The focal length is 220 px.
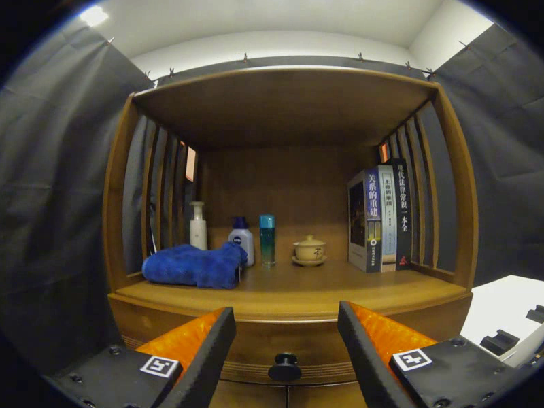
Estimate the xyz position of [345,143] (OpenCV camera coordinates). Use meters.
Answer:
(0.220, -0.216, 0.621)

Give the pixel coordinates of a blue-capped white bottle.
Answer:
[241, 239]

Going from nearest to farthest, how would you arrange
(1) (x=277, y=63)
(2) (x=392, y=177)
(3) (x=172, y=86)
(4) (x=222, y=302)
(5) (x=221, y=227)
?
1. (4) (x=222, y=302)
2. (3) (x=172, y=86)
3. (2) (x=392, y=177)
4. (5) (x=221, y=227)
5. (1) (x=277, y=63)

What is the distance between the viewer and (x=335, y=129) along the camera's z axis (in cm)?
54.8

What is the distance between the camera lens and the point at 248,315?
0.235 meters

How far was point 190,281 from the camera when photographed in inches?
13.58

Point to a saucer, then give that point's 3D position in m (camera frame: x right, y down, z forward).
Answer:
(309, 262), at (0.093, 0.168, 0.524)

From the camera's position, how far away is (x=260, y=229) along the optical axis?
58.4 centimetres

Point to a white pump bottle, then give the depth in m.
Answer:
(198, 226), 0.581 m

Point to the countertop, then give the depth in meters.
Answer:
(319, 292), 0.312 meters

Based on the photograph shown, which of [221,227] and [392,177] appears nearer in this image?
[392,177]

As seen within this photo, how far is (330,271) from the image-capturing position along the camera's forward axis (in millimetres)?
451

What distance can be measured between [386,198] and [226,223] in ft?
1.512

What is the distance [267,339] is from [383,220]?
34.8cm

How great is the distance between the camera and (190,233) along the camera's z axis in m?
0.591

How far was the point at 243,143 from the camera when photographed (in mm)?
645

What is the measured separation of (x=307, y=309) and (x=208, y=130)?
54.1cm

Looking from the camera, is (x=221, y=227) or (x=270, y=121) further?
(x=221, y=227)

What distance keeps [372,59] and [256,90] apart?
1062 mm

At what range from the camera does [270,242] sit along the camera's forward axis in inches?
22.53

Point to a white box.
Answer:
(515, 321)

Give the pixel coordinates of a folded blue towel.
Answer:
(195, 266)

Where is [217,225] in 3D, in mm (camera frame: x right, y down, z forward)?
(-171, 75, 666)
